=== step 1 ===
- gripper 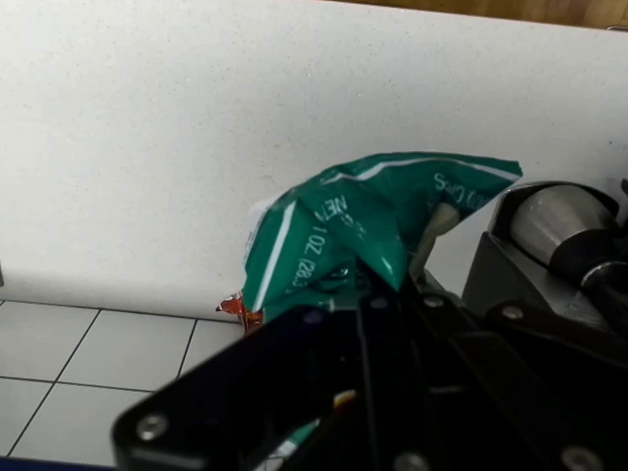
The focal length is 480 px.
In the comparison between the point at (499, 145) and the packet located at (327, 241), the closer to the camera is the packet located at (327, 241).
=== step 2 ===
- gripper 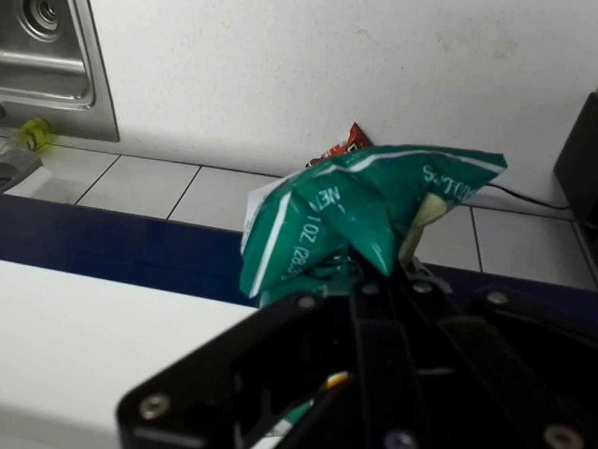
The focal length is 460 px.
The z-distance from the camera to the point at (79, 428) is 459 mm.
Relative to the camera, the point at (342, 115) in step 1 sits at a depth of 776 mm.
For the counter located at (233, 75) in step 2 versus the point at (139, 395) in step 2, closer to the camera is the point at (139, 395) in step 2.
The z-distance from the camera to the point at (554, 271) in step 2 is 812 mm.
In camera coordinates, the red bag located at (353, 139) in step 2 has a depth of 893 mm.
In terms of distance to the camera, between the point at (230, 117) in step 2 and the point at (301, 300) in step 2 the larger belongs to the point at (230, 117) in step 2.
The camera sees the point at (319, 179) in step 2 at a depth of 140 mm.
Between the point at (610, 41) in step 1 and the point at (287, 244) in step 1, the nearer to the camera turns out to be the point at (287, 244) in step 1.
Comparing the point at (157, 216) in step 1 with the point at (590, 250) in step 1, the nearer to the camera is the point at (590, 250) in step 1.
